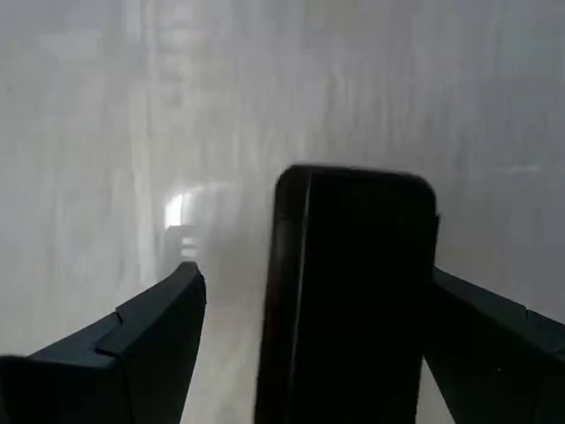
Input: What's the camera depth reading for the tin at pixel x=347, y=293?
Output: 8.2 centimetres
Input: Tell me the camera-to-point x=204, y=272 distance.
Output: 14.9 centimetres
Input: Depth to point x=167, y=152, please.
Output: 14.7 centimetres
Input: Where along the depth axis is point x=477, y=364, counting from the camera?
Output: 7.5 centimetres
